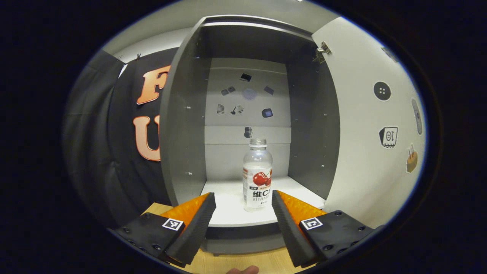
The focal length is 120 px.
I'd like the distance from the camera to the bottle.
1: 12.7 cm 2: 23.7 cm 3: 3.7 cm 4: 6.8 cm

2

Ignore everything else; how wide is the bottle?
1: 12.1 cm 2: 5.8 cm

2

